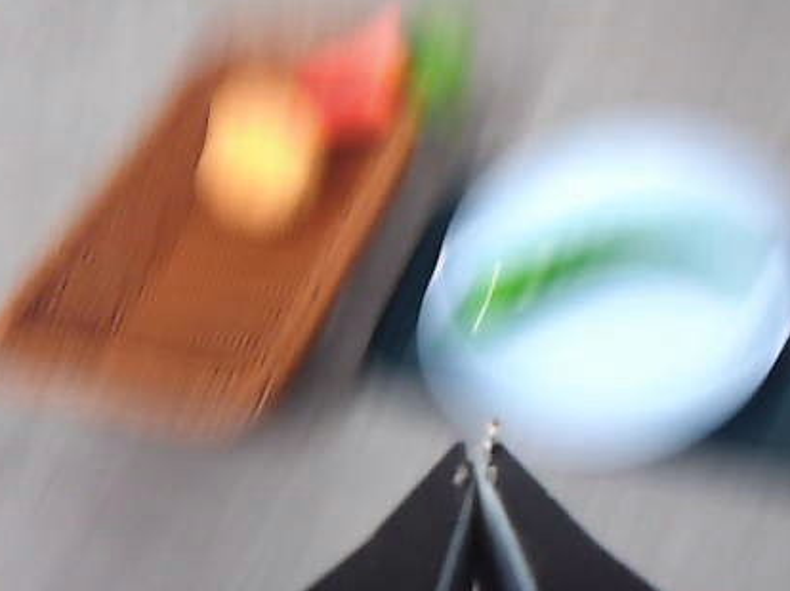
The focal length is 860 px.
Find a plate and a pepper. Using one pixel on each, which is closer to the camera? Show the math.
Plate: at (708, 361), depth ≈ 43.3 cm
Pepper: at (558, 275), depth ≈ 48.4 cm
Compare the depths: 43.3 < 48.4
Closer to the camera: plate
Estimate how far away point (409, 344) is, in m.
0.487
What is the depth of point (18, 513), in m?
0.475
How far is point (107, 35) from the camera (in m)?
0.763
